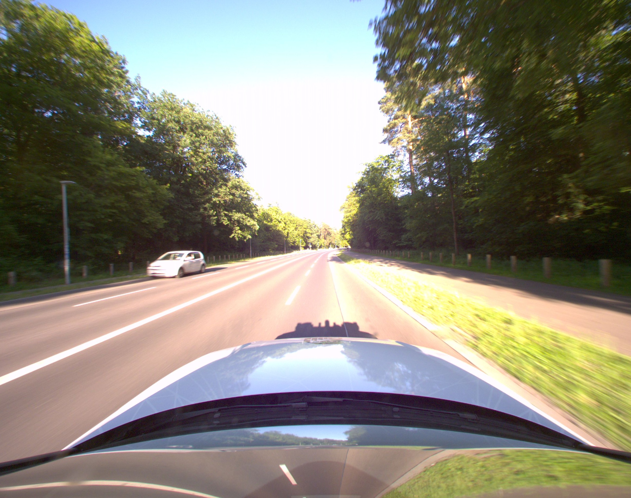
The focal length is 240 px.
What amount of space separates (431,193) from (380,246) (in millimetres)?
19474

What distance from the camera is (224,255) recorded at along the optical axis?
33.8 meters

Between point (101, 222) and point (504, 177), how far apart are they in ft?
80.5

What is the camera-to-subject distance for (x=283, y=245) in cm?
7860

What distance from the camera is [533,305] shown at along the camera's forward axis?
18.1 ft

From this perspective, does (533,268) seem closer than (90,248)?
Yes

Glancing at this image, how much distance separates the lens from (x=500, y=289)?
24.3 ft

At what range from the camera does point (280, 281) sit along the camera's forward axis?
421 inches

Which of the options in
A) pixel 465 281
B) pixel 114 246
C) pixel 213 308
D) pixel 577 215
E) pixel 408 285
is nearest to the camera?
pixel 213 308

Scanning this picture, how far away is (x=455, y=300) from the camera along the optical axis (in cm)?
586

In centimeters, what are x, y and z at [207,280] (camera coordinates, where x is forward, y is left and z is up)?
(1156, 550, -158)

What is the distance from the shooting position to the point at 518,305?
5.56 m

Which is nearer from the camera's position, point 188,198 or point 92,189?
point 92,189

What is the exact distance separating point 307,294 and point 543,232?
506 inches

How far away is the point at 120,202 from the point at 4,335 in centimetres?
1545

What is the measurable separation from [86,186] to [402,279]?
21.8 meters

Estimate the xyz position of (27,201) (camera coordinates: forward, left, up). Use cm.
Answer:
(1336, 1656, 258)

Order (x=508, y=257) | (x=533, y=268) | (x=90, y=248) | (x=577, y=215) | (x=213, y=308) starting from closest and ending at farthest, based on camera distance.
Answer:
(x=213, y=308)
(x=533, y=268)
(x=577, y=215)
(x=508, y=257)
(x=90, y=248)

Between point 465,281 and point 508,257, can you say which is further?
point 508,257

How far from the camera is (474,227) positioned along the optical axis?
46.5ft

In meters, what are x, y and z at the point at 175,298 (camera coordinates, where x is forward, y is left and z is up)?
(7.40, 4.53, -1.58)

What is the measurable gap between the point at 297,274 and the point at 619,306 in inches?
449

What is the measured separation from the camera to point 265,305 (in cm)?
624
